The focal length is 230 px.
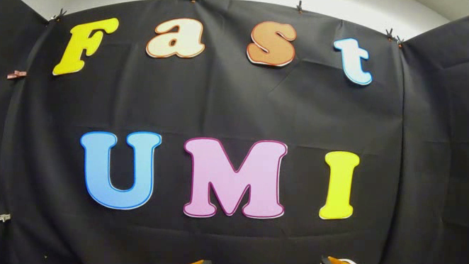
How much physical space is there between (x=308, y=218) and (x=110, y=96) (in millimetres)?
934

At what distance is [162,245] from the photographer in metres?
0.710

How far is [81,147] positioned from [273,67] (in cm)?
84.3

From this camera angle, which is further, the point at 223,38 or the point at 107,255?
the point at 223,38

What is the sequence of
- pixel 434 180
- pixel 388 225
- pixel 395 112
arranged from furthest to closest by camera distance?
1. pixel 395 112
2. pixel 388 225
3. pixel 434 180

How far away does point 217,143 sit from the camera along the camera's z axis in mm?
805

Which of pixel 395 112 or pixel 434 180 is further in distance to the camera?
pixel 395 112

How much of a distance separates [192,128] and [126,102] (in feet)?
0.969

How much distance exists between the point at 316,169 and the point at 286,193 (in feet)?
0.510

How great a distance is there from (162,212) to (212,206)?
0.183 metres

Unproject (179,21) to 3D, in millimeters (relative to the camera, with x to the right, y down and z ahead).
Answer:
(-265, -579, 928)

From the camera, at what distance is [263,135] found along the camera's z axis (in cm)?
82.9

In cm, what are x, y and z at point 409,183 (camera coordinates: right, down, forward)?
(77.5, 24.2, 79.3)

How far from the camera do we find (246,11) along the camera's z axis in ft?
3.151

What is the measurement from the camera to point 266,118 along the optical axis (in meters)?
0.846

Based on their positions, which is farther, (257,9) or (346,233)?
(257,9)

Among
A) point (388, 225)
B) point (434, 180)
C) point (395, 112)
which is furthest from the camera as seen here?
point (395, 112)

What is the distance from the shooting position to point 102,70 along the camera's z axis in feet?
2.775

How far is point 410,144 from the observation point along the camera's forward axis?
85.1cm

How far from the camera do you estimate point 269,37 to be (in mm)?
944

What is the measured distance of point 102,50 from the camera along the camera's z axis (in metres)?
0.868

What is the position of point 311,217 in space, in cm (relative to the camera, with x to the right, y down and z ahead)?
(28.0, 35.6, 76.9)

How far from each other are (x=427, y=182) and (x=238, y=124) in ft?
2.776
